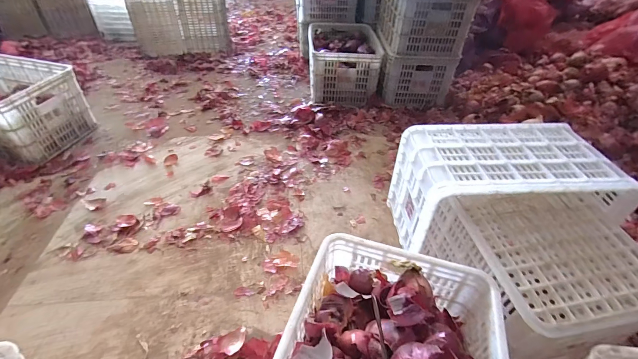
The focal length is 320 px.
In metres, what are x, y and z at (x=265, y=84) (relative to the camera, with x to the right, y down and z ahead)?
(-0.258, -0.463, 1.546)

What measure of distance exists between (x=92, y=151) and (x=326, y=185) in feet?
2.71

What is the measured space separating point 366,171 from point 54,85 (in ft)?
3.55

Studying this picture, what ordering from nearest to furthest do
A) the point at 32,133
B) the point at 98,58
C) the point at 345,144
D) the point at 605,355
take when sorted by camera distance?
the point at 605,355 → the point at 32,133 → the point at 345,144 → the point at 98,58

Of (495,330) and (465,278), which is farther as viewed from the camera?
(465,278)

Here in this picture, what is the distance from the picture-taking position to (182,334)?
75.3 cm

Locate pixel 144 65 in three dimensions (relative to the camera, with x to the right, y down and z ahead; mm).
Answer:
(-825, -541, 1509)

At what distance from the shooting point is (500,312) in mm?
563

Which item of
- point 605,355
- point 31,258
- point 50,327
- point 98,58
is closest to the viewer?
point 605,355

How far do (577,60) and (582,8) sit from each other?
2.179 feet

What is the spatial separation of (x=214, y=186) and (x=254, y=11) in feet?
4.91

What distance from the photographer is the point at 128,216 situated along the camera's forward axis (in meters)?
0.96

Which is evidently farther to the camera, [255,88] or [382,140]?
[255,88]

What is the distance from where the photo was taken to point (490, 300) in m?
0.60

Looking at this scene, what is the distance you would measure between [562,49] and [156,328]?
1.89 m

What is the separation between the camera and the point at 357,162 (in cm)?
124.3

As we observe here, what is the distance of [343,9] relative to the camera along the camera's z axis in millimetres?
1471

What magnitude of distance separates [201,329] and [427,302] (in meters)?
0.53

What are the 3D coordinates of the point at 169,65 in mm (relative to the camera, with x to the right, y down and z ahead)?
(-713, -543, 1516)

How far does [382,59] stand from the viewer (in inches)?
54.00

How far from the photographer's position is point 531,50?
155.3 centimetres

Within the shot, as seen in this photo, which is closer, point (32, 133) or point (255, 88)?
point (32, 133)

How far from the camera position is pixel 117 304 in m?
0.78
